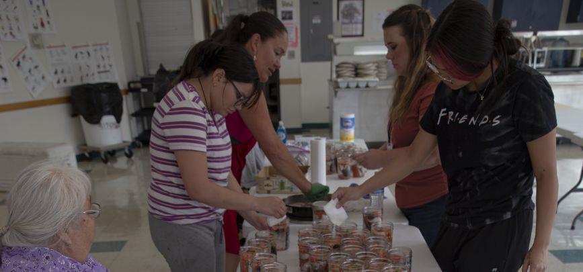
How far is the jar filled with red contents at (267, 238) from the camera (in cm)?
120.7
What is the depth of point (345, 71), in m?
4.68
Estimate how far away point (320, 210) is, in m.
1.42
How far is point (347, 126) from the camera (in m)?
2.71
